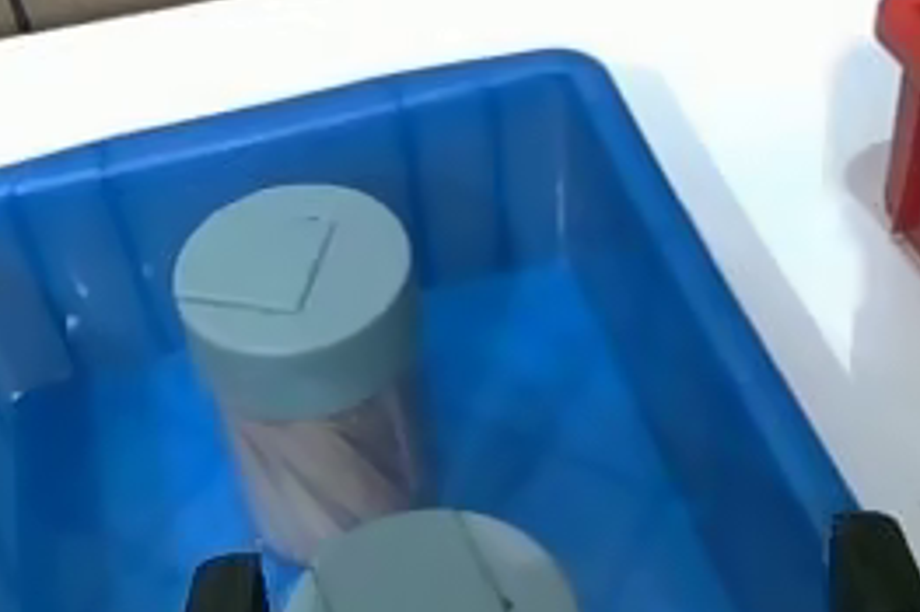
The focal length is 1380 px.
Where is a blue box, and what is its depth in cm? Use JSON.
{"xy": [54, 487], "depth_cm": 34.1}
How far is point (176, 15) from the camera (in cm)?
50.3
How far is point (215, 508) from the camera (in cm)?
33.5
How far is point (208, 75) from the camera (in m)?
0.48
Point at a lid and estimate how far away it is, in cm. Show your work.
Location: (295, 285)
Edge pixels: (185, 328), (409, 272)
Size in pixels = √((409 − 185)² + (328 − 272)²) = 231 px
Actual size ≈ 4.6 cm
Depth = focal length × actual size ÷ size in pixels = 1380 × 4.6 ÷ 231 = 27.5 cm
